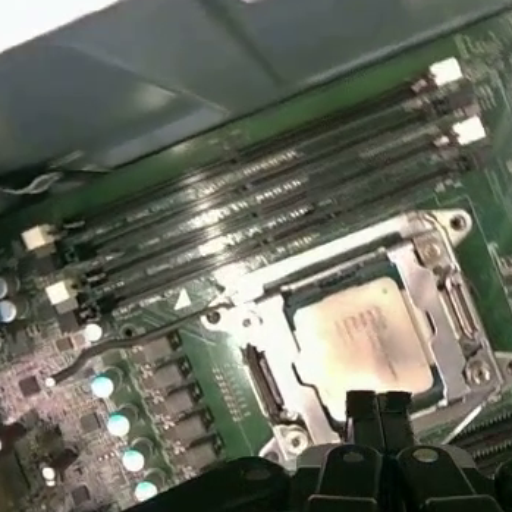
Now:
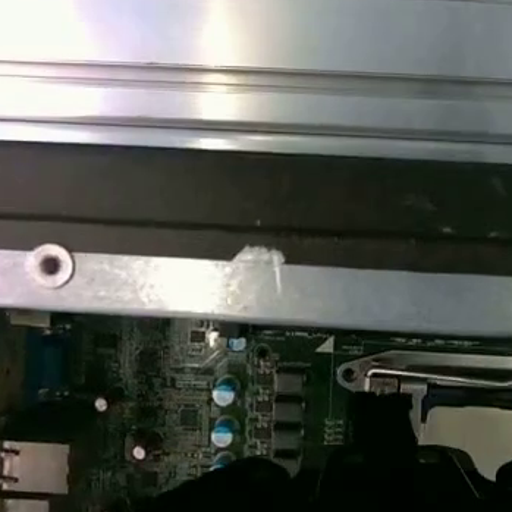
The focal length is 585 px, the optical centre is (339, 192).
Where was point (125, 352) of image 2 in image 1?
[6, 388]
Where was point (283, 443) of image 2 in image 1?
[178, 407]
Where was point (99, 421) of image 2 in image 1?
[10, 462]
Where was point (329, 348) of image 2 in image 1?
[185, 301]
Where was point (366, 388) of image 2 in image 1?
[233, 322]
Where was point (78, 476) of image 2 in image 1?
out of view
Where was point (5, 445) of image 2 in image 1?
out of view
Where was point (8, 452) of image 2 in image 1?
out of view
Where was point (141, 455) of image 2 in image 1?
[51, 473]
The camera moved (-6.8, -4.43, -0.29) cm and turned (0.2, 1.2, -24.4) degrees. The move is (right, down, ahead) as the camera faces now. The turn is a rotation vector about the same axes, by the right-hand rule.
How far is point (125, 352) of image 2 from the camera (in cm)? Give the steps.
Match in image 1: (6, 388)
Lens distortion: small
Corrected for the turn = (6, 388) rotated by (-0.2, -1.2, 24.4) degrees = (-63, 233)
Shift in x = -63 - 125 = -188 px
Pixels from centre = -63 - 339 = -402 px
Depth = (focal length · move right - pixels from centre · move ahead) / shift = (585 · (-6.8) - (-402) · (-0.29)) / (-188) = (-3978 - 116.58) / (-188) = -4094.58 / (-188) = 21.8 cm
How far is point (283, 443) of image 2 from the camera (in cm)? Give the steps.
Match in image 1: (178, 407)
Lens distortion: small
Corrected for the turn = (178, 407) rotated by (-0.2, -1.2, 24.4) degrees = (89, 322)
Shift in x = 89 - 283 = -194 px
Pixels from centre = 89 - 339 = -250 px
Depth = (focal length · move right - pixels from centre · move ahead) / shift = (585 · (-6.8) - (-250) · (-0.29)) / (-194) = (-3978 - 72.5) / (-194) = -4050.5 / (-194) = 20.9 cm
